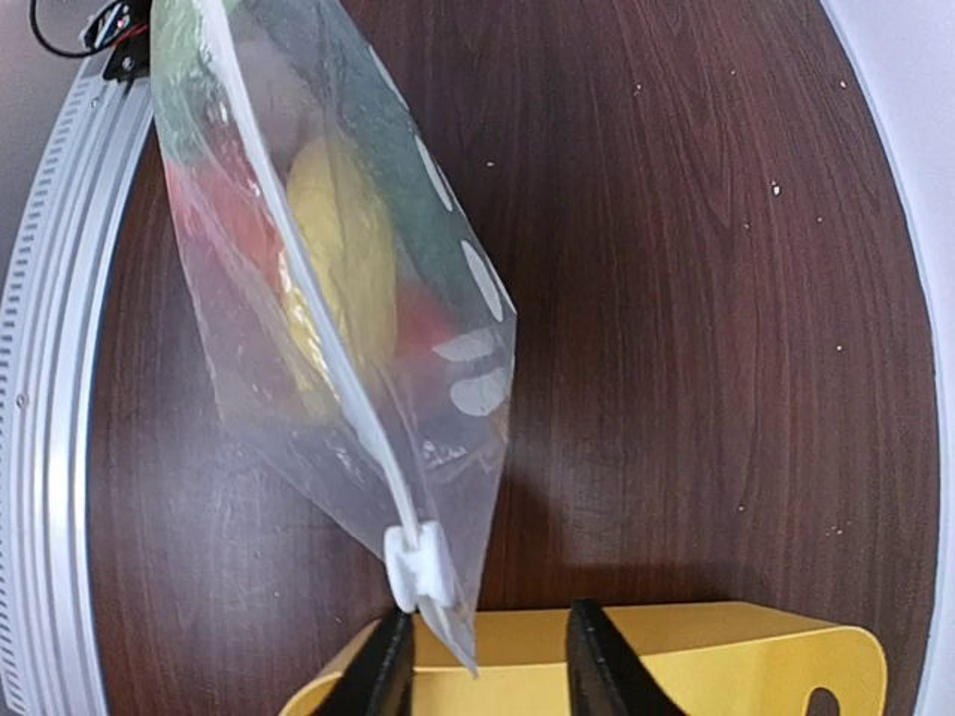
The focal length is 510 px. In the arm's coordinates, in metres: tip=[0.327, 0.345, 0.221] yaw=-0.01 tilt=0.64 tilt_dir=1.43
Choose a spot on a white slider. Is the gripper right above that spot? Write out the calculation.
White slider: at (415, 567)
Spot straight below the gripper: (459, 522)
Error right in the picture ~ -0.014 m
Error up in the picture ~ 0.016 m, after correcting for the viewing angle (in raw pixels, the point is below the landing spot)
Picture right, in the arm's axes = (cos(yaw), sin(yaw)) = (cos(-0.01), sin(-0.01)) = (1.000, -0.010)
Picture up, in the arm's axes = (-sin(yaw), cos(yaw)) = (0.010, 1.000)
Move = error right * picture right + error up * picture up = -0.014 * (1.000, -0.010) + 0.016 * (0.010, 1.000) = (-0.014, 0.016) m
New position = tip + move = (0.327, 0.345) + (-0.014, 0.016) = (0.313, 0.361) m
Distance to move = sqrt((-0.014)**2 + 0.016**2) = 0.021 m
Lined up (within 0.02 m)? 0.021 >= 0.02, so no
